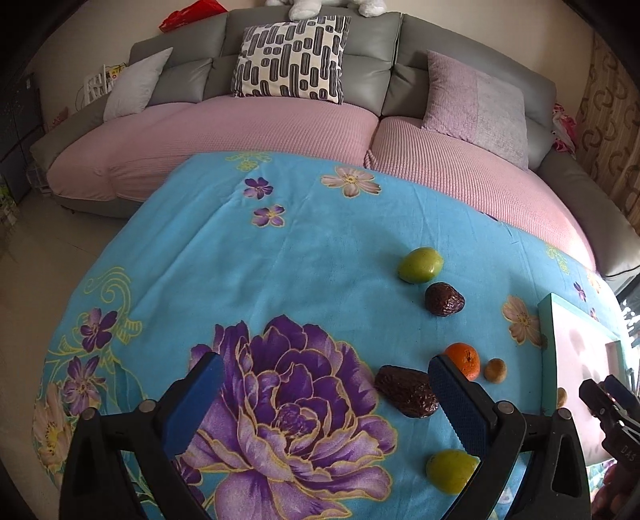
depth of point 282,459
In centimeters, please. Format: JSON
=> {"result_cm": 14.3}
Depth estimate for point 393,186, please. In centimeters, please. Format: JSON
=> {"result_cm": 34.9}
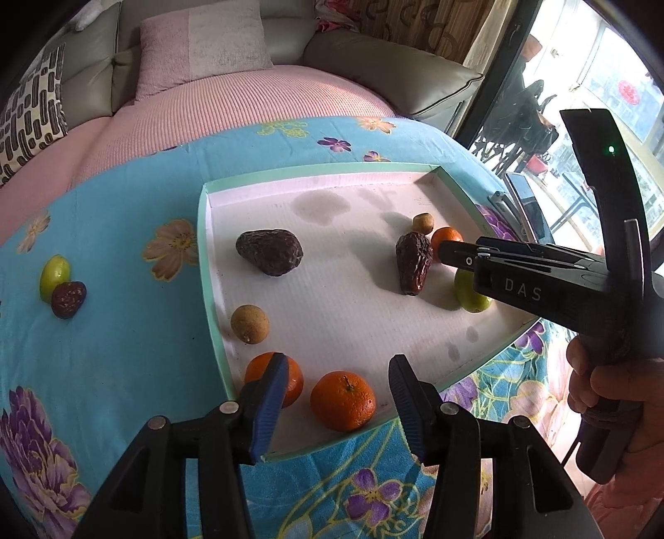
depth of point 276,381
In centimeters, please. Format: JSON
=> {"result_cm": 9.8}
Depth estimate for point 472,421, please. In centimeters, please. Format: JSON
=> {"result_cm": 6.6}
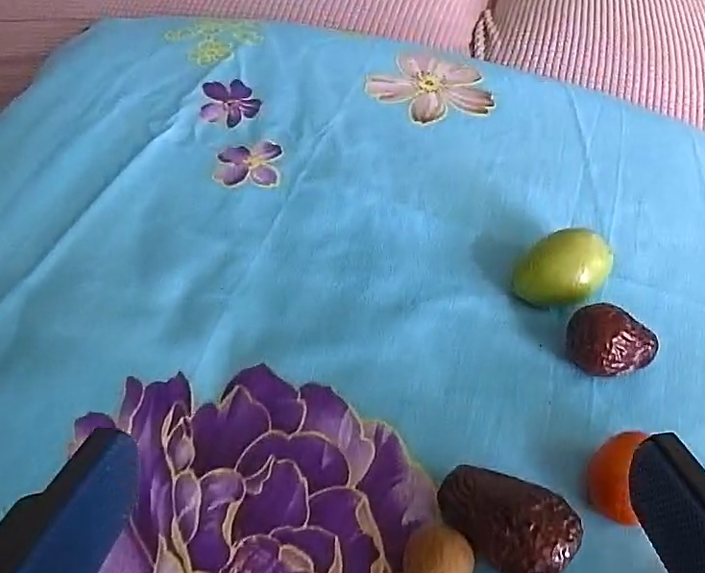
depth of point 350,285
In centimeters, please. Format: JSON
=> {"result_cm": 28.5}
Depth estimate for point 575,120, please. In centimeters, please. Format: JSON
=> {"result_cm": 37.1}
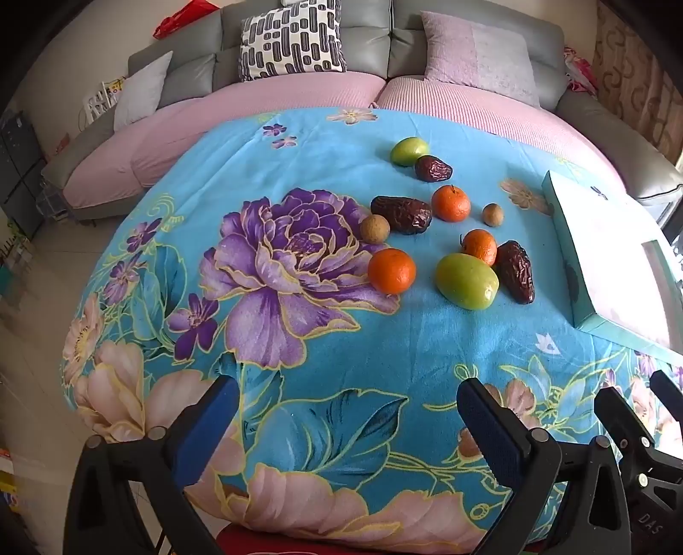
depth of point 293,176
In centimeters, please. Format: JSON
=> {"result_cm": 28.1}
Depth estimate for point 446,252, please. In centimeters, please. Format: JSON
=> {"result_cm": 21.7}
